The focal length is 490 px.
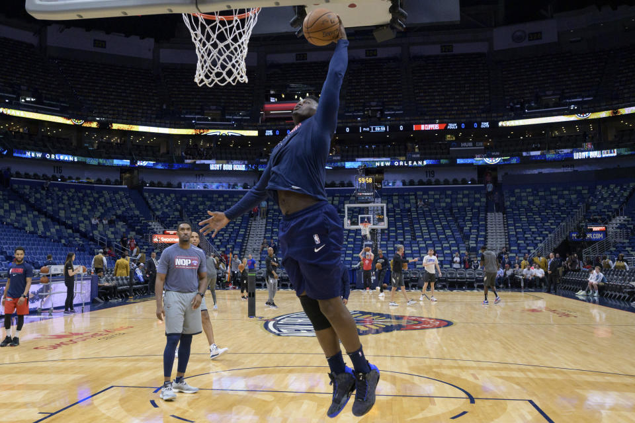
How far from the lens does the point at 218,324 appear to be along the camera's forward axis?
10211 mm

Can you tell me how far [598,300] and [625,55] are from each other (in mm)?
23586

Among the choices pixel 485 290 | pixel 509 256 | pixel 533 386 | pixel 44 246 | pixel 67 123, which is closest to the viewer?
pixel 533 386

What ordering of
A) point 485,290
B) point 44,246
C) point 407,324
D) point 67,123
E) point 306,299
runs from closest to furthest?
point 306,299
point 407,324
point 485,290
point 44,246
point 67,123

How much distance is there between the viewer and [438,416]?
3.89 m

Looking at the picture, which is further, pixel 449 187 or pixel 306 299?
pixel 449 187

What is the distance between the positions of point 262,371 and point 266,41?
113 feet

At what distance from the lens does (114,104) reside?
3281 cm

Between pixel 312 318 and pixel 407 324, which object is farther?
pixel 407 324

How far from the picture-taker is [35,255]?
20281 millimetres

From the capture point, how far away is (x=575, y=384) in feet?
16.3

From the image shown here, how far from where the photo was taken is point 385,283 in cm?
2305

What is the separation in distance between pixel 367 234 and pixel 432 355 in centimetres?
1842

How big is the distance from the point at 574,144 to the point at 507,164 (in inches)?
167

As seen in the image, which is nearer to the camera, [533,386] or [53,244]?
[533,386]

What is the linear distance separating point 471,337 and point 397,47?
104ft

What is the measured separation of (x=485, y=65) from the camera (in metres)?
34.9

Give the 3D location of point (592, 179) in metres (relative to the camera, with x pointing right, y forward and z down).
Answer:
(17.79, 31.53, -2.07)

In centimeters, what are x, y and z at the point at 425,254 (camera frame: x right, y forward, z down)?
(575, 2597, 227)

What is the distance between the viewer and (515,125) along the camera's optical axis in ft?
105

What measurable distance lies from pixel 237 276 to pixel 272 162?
2050 cm

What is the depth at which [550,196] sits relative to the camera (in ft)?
101

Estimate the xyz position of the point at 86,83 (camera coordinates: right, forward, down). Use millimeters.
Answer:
(-15563, 32969, -8641)
